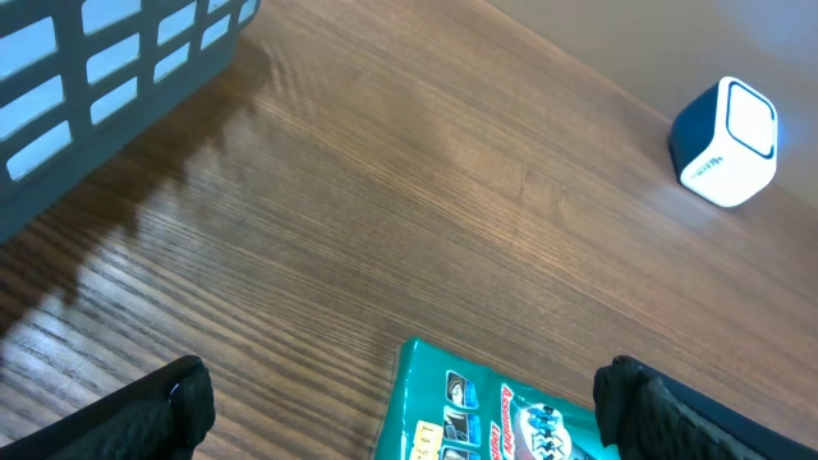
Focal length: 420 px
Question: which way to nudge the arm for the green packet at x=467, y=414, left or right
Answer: right

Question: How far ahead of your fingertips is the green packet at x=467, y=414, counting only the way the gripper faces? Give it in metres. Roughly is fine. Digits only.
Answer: 0.07

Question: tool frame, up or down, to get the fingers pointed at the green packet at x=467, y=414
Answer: down

